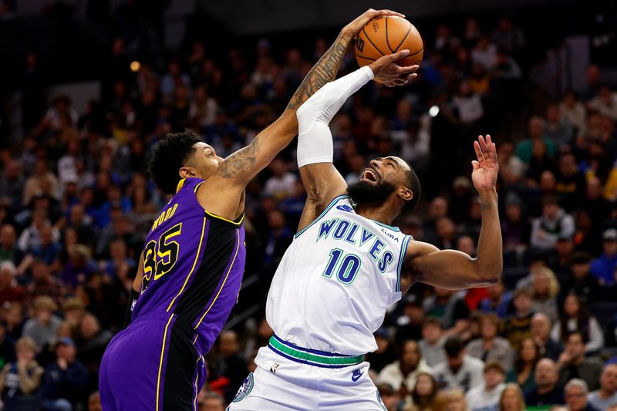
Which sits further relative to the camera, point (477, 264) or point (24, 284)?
point (24, 284)

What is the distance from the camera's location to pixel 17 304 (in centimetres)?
1235

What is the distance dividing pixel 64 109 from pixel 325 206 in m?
14.4

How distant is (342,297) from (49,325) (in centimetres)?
813

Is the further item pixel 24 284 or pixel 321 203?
pixel 24 284

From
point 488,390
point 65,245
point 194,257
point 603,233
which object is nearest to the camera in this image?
point 194,257

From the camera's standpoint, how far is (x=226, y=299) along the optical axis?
16.3 feet

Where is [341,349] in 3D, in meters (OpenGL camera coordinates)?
(0.17, -0.74, -4.74)

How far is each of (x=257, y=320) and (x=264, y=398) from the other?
829 centimetres

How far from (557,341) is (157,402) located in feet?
21.6

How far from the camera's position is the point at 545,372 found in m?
9.22

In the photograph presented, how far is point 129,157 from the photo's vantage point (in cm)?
1636

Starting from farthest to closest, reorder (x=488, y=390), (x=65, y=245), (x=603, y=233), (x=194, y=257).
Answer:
1. (x=65, y=245)
2. (x=603, y=233)
3. (x=488, y=390)
4. (x=194, y=257)

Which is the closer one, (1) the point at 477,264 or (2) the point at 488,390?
(1) the point at 477,264

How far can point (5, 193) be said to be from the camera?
16891mm

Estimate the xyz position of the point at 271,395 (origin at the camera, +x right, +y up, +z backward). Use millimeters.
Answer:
(-185, -959, -4688)

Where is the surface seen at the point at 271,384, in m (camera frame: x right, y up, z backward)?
(-0.19, -0.91, -4.72)

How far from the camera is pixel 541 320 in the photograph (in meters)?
9.84

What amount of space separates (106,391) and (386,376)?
5.78 m

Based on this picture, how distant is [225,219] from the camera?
4926 millimetres

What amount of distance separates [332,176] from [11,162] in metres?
12.8

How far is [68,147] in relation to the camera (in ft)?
56.3

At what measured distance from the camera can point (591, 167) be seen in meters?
13.0
